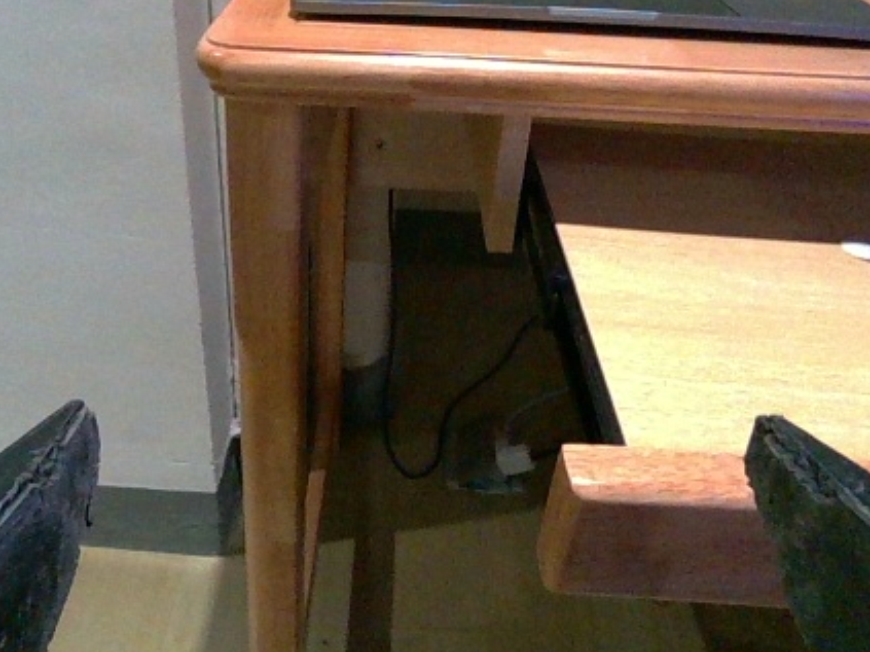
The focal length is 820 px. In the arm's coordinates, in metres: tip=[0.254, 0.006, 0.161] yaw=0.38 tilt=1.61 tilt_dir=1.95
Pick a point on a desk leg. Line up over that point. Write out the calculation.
Desk leg: at (264, 132)
Spot straight below the gripper: below the image
Gap right in the image ≈ -0.046 m
Gap up in the image ≈ 0.298 m
Image right, in the arm's axes = (cos(yaw), sin(yaw)) = (cos(0.38), sin(0.38)) = (0.929, 0.371)
Image up, in the arm's axes = (-sin(yaw), cos(yaw)) = (-0.371, 0.929)
Move = gap right × image right + gap up × image up = -0.046 × (0.929, 0.371) + 0.298 × (-0.371, 0.929) = (-0.153, 0.260) m
Target = tip + move = (0.254, 0.006) + (-0.153, 0.260) = (0.101, 0.266) m
Distance to move = √((-0.153)² + 0.260²) = 0.302 m
Lined up already (within 0.02 m)? 0.302 ≥ 0.02, so no
